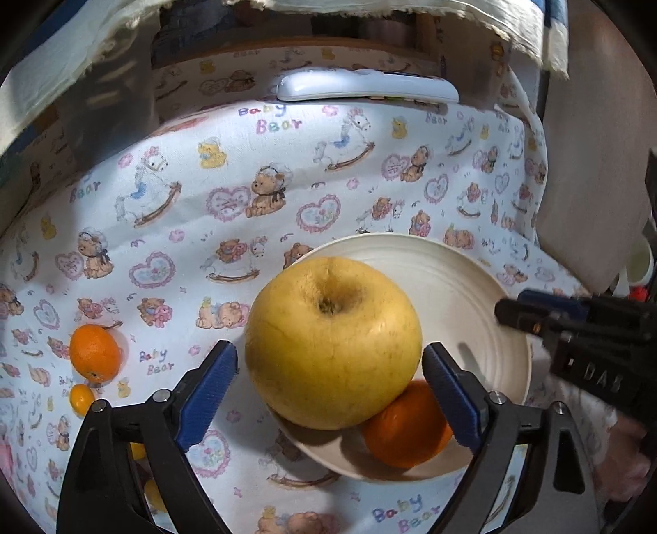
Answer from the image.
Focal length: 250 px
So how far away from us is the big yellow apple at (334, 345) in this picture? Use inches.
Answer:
3.5 in
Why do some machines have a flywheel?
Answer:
A flywheel stores rotational energy and helps keep the machine's speed steady.
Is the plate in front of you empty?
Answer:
No, there is fruit on the plate.
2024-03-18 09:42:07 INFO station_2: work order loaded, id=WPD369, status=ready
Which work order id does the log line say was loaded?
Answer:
The work order id that was loaded is WPD369.
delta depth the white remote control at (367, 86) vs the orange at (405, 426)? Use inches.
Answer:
1.5 in
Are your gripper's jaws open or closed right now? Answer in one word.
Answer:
Open
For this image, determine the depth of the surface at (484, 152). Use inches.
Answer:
8.8 in
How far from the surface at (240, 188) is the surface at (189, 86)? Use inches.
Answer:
6.0 in
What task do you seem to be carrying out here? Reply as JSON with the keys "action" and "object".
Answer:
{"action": "picking up or placing", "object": "fruit"}
